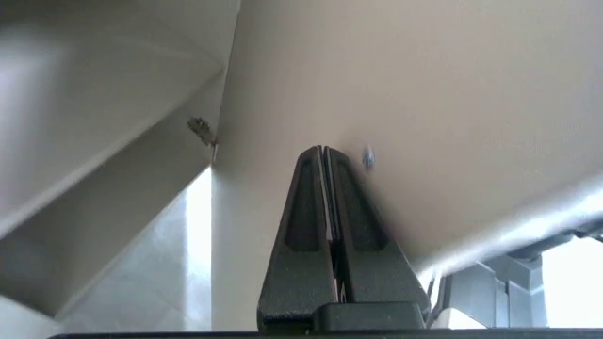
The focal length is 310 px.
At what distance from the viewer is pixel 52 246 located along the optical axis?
513 mm

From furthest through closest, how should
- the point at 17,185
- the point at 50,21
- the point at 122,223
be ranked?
the point at 122,223
the point at 50,21
the point at 17,185

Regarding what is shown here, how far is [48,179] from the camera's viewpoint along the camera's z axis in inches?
12.46

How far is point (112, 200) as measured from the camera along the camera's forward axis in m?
0.589

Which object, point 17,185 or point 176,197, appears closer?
point 17,185

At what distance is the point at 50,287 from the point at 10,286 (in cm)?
4.9

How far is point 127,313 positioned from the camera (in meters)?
0.593

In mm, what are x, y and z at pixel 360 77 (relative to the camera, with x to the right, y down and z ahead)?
(22, -36, 115)

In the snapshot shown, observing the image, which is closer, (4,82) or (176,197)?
(4,82)

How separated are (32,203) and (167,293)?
405 millimetres

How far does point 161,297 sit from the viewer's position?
630mm

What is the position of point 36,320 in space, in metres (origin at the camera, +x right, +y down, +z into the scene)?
(-0.365, 0.202, 0.415)

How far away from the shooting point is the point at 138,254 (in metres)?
0.655

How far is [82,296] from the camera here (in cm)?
50.4

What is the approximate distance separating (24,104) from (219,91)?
253mm

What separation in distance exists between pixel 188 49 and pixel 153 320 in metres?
0.518

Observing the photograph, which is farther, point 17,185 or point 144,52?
point 144,52

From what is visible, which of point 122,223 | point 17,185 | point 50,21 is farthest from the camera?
point 122,223

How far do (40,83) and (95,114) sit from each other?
0.246ft

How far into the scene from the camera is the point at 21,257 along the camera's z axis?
48.9 centimetres

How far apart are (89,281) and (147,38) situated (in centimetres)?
41.2

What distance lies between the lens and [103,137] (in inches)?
14.24

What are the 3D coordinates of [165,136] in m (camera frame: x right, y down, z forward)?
(-0.305, -0.084, 0.683)
